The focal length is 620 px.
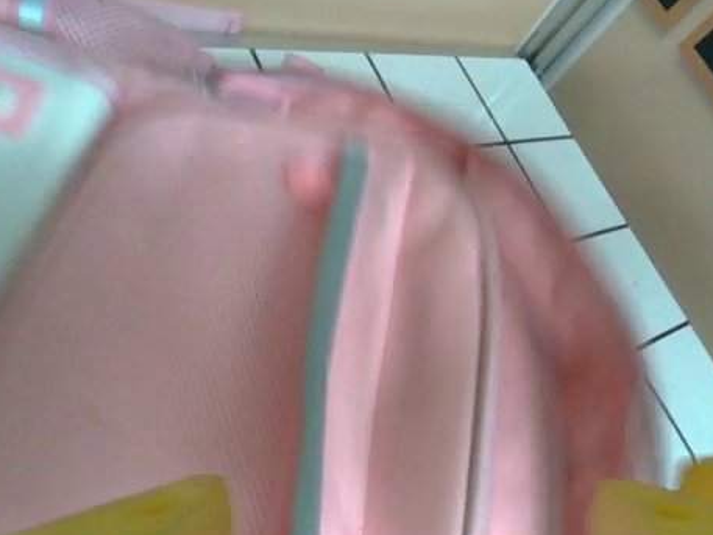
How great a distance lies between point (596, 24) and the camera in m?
0.598

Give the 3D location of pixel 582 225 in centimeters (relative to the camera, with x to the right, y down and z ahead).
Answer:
(19.3, -3.6, 51.3)

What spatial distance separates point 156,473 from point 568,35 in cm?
58.0

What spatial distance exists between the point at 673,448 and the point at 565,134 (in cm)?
29.8

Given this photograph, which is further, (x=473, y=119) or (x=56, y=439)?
(x=473, y=119)

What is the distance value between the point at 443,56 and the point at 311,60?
14.1 centimetres

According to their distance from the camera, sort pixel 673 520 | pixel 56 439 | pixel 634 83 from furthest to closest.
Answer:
pixel 634 83
pixel 56 439
pixel 673 520

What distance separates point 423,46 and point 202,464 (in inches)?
17.06

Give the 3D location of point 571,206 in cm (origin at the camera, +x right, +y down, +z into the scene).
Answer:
(18.5, -5.2, 52.1)

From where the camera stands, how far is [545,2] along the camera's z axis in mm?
591

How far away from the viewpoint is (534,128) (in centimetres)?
55.4

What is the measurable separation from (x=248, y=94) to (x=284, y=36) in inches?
6.12

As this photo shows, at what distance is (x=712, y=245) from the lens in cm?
54.5

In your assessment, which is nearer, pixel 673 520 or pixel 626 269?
pixel 673 520

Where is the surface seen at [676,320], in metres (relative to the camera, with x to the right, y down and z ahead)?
(0.273, 0.045, 0.506)

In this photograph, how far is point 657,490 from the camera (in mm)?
81

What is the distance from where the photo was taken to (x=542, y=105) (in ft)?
1.909

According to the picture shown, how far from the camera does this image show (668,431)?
0.432 meters

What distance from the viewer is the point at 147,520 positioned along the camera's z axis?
0.253 ft

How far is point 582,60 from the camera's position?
627 mm

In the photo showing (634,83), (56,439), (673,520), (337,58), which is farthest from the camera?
(634,83)

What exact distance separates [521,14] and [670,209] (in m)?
0.236

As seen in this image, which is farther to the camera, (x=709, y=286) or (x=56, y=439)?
(x=709, y=286)
